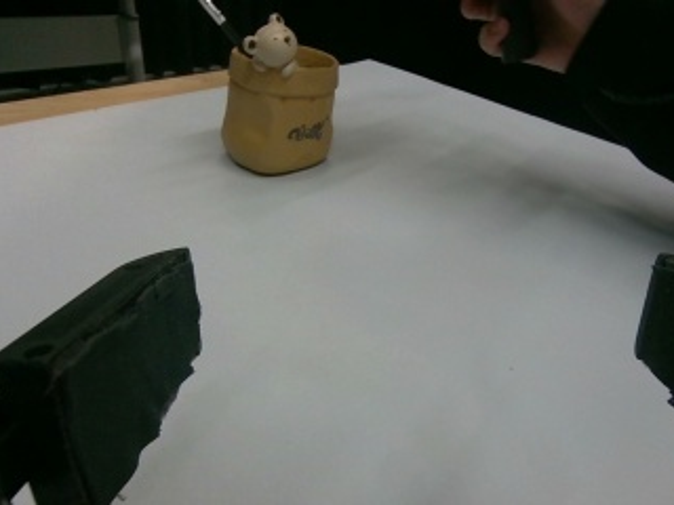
the spot at pixel 188,188 depth estimate - 31 centimeters
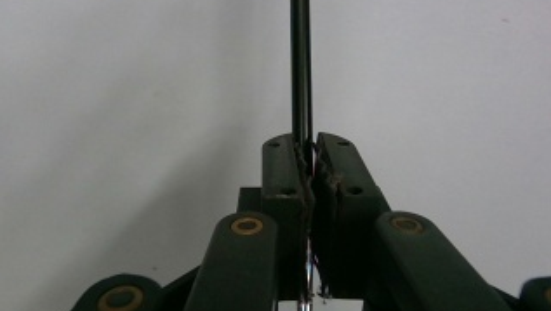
the spot at pixel 183,119 depth estimate - 14 centimeters
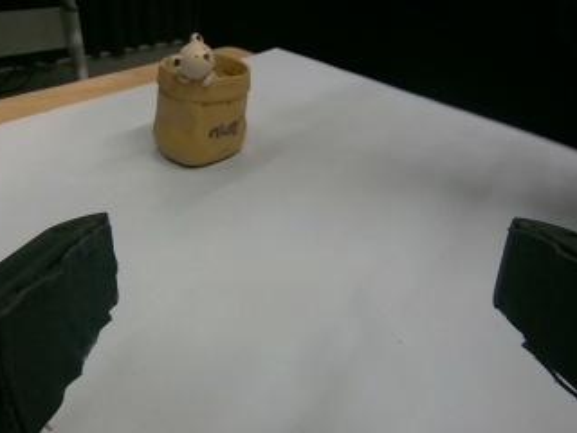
the spot at pixel 332,188 depth estimate - 35 centimeters
